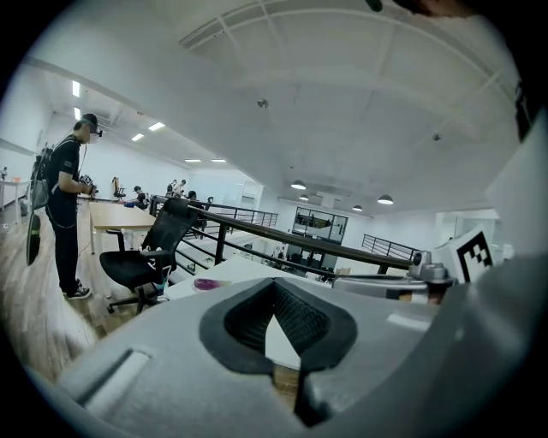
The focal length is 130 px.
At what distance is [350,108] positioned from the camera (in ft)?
6.545

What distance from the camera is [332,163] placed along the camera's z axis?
432.6cm

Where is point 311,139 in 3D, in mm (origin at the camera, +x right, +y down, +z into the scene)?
(1066, -2232, 3317)

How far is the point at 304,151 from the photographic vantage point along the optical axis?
396.9 centimetres

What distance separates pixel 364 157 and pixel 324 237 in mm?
4973

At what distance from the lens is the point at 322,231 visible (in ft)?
24.139

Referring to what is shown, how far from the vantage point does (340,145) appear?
3.279 meters

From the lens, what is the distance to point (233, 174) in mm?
5706

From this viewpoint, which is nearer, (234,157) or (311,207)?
(234,157)

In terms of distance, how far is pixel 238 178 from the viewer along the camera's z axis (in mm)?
5686

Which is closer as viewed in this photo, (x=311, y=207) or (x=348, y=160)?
(x=348, y=160)

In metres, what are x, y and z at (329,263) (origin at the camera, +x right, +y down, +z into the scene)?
(3.951, 3.302, 8.576)

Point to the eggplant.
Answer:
(206, 284)

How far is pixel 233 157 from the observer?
10.386 feet

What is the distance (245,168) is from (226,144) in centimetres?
117.5

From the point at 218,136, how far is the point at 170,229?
230.7 cm

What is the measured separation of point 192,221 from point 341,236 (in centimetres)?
787.3

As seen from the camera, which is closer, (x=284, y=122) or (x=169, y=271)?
(x=169, y=271)
